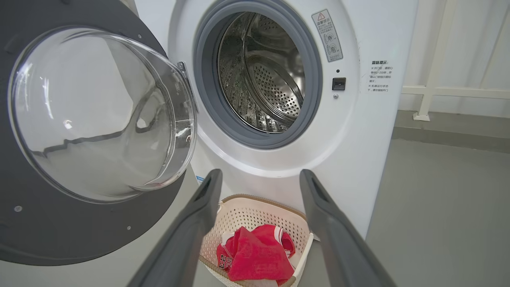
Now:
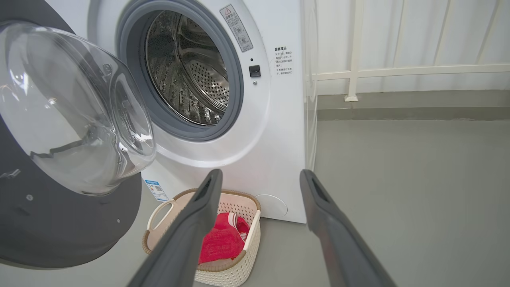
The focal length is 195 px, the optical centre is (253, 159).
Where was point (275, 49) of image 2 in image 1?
[373, 62]
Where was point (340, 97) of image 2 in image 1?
[407, 113]
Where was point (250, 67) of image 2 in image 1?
[334, 79]
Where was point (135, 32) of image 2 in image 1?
[214, 33]
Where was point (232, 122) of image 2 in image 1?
[299, 133]
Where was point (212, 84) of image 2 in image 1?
[273, 89]
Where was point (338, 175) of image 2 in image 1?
[400, 205]
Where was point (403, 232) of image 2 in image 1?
out of view
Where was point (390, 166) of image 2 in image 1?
[466, 204]
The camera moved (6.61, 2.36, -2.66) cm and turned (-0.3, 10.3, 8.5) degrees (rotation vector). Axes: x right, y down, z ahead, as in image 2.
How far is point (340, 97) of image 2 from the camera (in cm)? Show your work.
Same point in image 1: (407, 113)
Lens distortion: too large to triangulate
Depth ~ 128.7 cm
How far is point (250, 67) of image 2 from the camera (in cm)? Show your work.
Same point in image 1: (334, 79)
Lens distortion: small
With the camera's turn undone = (334, 79) rotated by (0.3, -10.3, -8.5) degrees = (284, 74)
Parallax in x = 284 - 250 = 34 px
Pixels from centre = 284 - 253 = 31 px
Depth = (focal length * move right - pixels from centre * move ahead) / parallax = (195 * 6.61 - 31 * (-2.66)) / 34 = (1288.95 - (-82.46)) / 34 = 1371.41 / 34 = 40.3 cm
